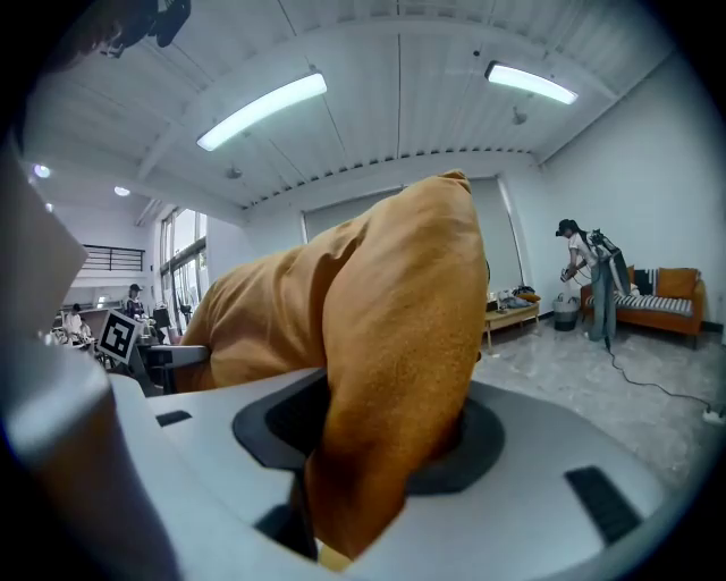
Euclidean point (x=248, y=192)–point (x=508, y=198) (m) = 4.26
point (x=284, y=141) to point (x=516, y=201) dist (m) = 3.43
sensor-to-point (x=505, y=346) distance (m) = 1.79
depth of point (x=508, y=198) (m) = 2.16
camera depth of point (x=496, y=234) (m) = 2.34
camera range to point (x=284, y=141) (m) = 1.49
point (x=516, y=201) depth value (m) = 2.06
